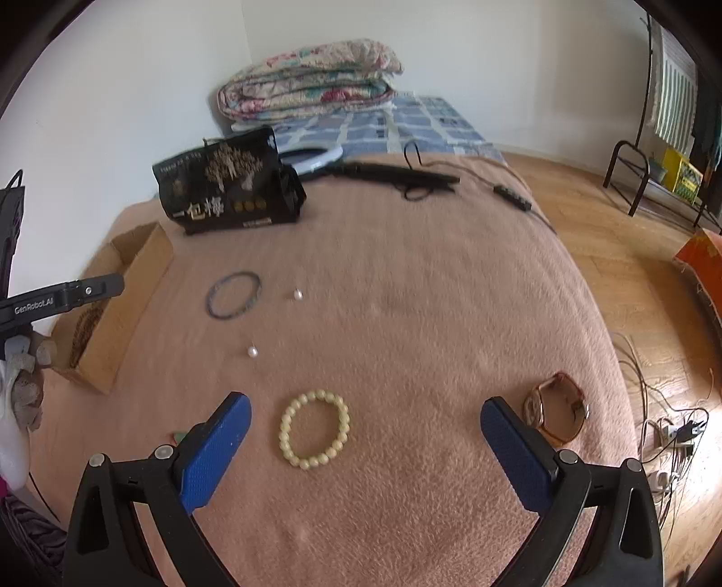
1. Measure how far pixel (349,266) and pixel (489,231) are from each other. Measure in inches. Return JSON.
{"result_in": 7.4}
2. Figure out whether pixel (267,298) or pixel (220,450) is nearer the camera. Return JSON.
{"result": "pixel (220,450)"}
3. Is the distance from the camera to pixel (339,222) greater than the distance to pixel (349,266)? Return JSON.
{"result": true}
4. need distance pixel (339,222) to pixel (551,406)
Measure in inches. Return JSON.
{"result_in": 12.9}
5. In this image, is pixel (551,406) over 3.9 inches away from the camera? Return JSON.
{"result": true}
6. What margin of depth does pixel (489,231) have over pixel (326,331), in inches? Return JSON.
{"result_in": 2.8}
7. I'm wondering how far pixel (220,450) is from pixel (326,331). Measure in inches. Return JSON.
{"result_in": 7.0}
